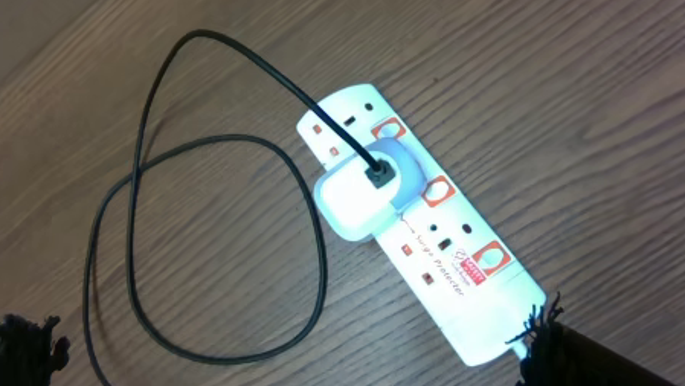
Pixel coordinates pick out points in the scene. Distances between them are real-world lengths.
point-to-point distance pixel (x=665, y=107)–pixel (x=286, y=104) = 26.3cm.
real distance pixel (x=77, y=377) to pixel (x=296, y=136) = 27.6cm.
distance from camera to pixel (x=498, y=11) = 37.2cm.
camera range to pixel (x=665, y=107) = 33.8cm.
straight-line distance pixel (x=527, y=156) to pixel (x=177, y=196) = 27.4cm.
pixel (x=286, y=104) distance to camera = 40.2cm.
pixel (x=296, y=136) camera range = 39.5cm.
pixel (x=527, y=156) depth estimate = 35.3cm.
